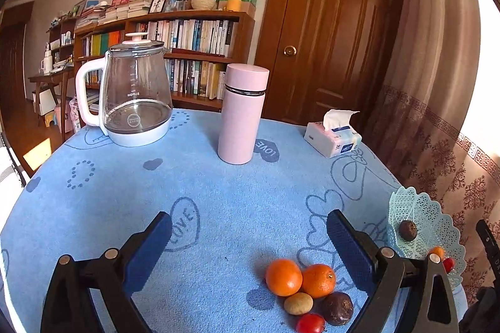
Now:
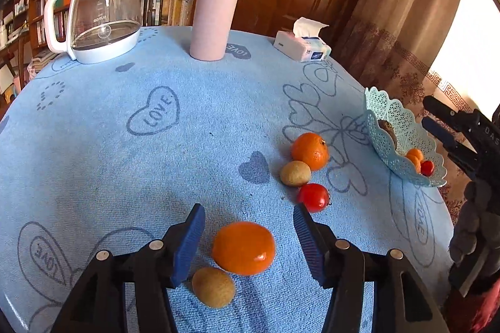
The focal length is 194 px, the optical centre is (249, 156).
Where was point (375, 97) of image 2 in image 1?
[401, 196]
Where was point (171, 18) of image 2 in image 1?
[209, 89]
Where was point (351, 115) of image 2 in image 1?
[374, 221]
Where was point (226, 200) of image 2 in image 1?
[230, 321]
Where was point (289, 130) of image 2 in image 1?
[304, 254]
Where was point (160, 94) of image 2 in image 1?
[183, 206]
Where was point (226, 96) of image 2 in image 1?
[247, 214]
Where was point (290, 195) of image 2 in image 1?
[289, 321]
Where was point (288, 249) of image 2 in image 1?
out of view
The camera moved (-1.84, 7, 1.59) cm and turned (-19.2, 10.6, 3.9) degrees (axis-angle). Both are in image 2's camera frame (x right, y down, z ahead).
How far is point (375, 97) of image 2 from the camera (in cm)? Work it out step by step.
In image 1: (401, 196)
Lens distortion: too large to triangulate
Depth by eye ≈ 30.4 cm
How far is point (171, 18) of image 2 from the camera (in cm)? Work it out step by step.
In image 1: (209, 89)
Lens distortion: too large to triangulate
Depth by eye ≈ 80.4 cm
